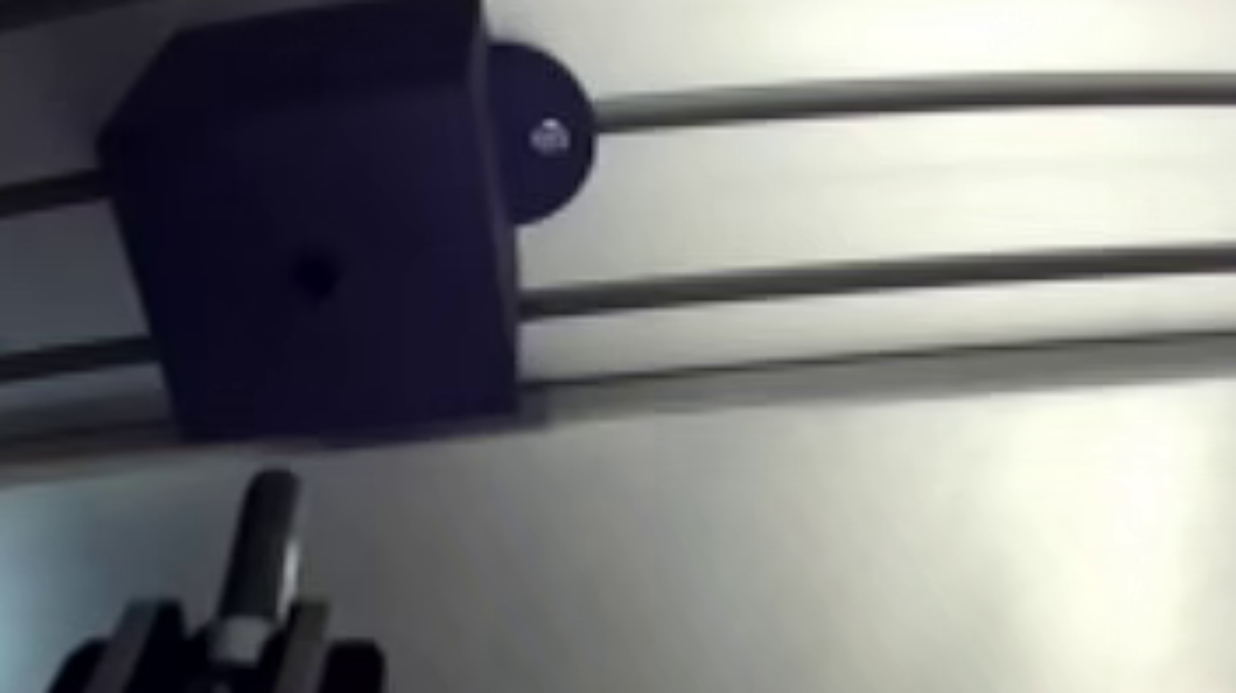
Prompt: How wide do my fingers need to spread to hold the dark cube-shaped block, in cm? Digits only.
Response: 7.5

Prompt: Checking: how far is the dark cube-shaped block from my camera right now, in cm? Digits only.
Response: 24.7

